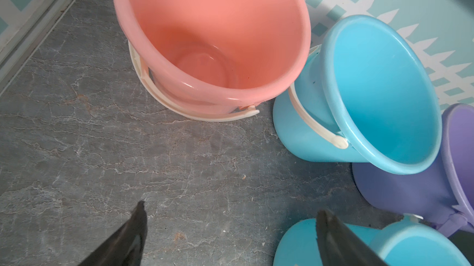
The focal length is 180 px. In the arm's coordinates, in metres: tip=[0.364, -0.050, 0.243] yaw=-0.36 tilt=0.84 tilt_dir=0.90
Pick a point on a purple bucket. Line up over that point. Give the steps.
Purple bucket: pixel (444, 193)
Spot straight below the gripper: (183, 198)
Error right in the image ~ 0.365 m
Error up in the image ~ 0.006 m
Image right, in the arm's axes = (cos(yaw), sin(yaw)) = (cos(-0.36), sin(-0.36)) = (0.936, -0.352)
Image up, in the arm's axes = (-sin(yaw), cos(yaw)) = (0.352, 0.936)
Move = error right * image right + error up * image up = 0.365 * (0.936, -0.352) + 0.006 * (0.352, 0.936) = (0.344, -0.123) m
Target = tip + move = (0.364, -0.050) + (0.344, -0.123) = (0.708, -0.173) m
Length of the move = sqrt(0.344**2 + (-0.123)**2) = 0.365 m
Lined up already (within 0.02 m)? 0.365 >= 0.02, so no
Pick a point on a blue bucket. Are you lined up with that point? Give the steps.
Blue bucket: pixel (358, 77)
Spot straight below the gripper: (183, 198)
Error right in the image ~ 0.295 m
Error up in the image ~ 0.199 m
Image right, in the arm's axes = (cos(yaw), sin(yaw)) = (cos(-0.36), sin(-0.36)) = (0.936, -0.352)
Image up, in the arm's axes = (-sin(yaw), cos(yaw)) = (0.352, 0.936)
Move = error right * image right + error up * image up = 0.295 * (0.936, -0.352) + 0.199 * (0.352, 0.936) = (0.346, 0.082) m
Target = tip + move = (0.364, -0.050) + (0.346, 0.082) = (0.710, 0.032) m
Length of the move = sqrt(0.346**2 + 0.082**2) = 0.356 m
Lined up (within 0.02 m)? 0.356 >= 0.02, so no
